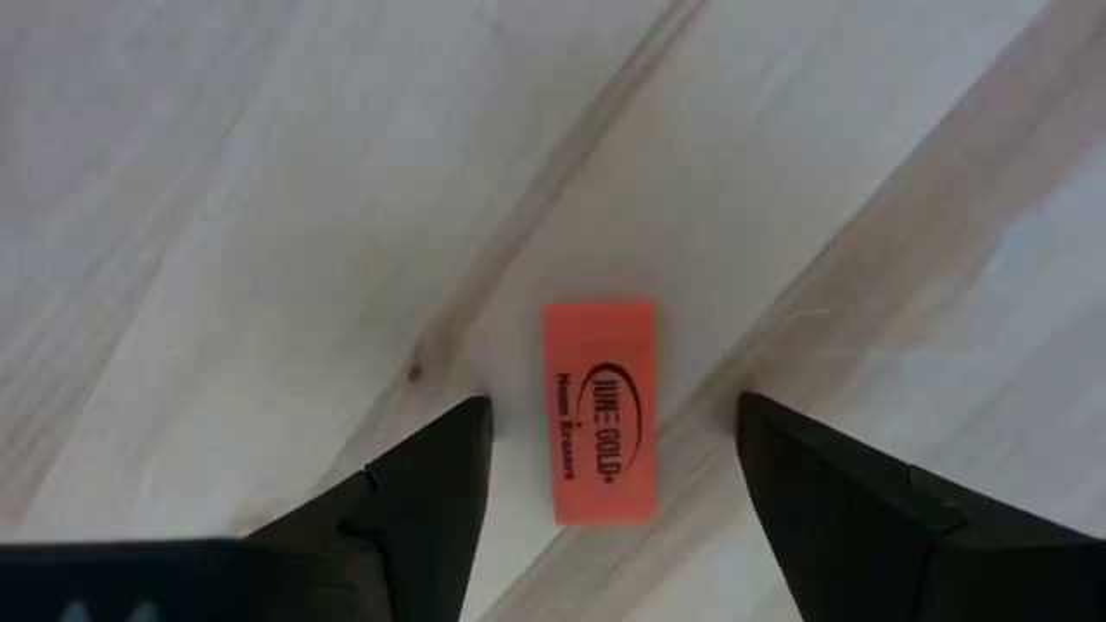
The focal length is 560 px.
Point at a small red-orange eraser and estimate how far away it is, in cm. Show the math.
Location: (600, 339)
Endpoints: (548, 414), (653, 413)
Apparent span = √((653 - 548)² + (414 - 413)²) = 105 px
Physical span ≈ 1.9 cm
Distance from the camera = focal length × physical span / apparent span = 560 × 1.9 / 105 = 10.1 cm
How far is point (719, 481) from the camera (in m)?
0.117
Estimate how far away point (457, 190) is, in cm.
9.7
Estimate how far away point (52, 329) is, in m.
0.106
